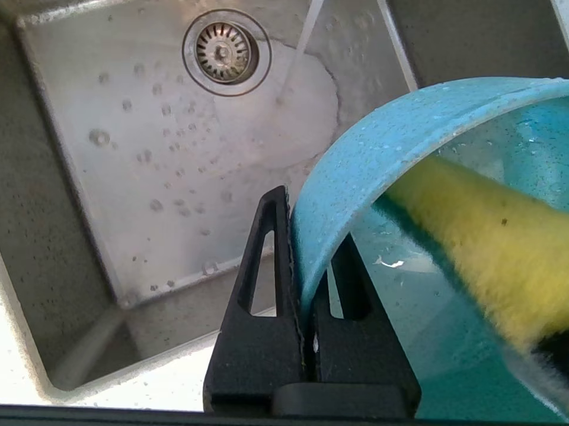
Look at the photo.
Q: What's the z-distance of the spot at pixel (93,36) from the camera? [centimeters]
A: 48.6 centimeters
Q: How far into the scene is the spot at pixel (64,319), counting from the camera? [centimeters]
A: 32.0 centimeters
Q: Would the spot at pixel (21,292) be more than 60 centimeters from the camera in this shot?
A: no
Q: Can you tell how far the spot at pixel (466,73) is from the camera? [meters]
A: 0.487 meters
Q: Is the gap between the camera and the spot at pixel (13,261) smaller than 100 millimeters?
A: no
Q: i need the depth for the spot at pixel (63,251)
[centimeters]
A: 37.1 centimeters
